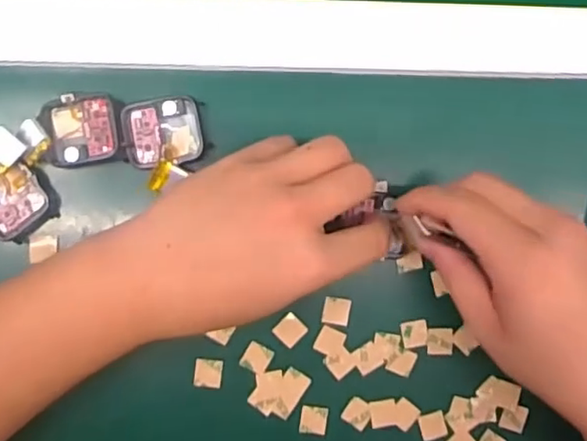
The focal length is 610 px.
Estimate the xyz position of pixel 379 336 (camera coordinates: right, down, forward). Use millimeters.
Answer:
(51, 69, 361)

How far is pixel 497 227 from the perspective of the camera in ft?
0.927

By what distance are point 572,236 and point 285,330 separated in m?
0.163

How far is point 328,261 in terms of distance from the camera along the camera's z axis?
280mm

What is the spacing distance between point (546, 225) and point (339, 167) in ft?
0.325

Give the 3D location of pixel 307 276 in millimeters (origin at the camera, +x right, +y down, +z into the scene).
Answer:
(7, 26, 278)

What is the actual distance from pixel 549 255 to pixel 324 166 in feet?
0.362

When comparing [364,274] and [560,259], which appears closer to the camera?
[560,259]

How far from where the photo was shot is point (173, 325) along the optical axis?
11.26 inches

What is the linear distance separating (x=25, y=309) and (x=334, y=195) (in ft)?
0.499

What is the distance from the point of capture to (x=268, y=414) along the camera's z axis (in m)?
0.355

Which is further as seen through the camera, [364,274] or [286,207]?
[364,274]

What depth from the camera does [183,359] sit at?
34.9 centimetres

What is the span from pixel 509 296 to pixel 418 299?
0.285ft

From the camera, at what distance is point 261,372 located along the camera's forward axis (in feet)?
1.160

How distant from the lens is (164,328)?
286 mm

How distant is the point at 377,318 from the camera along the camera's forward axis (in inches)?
14.19

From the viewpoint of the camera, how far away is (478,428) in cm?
36.8

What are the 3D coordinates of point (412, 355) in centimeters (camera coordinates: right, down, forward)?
(7.1, 8.0, 36.2)

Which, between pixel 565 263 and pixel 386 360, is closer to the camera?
pixel 565 263
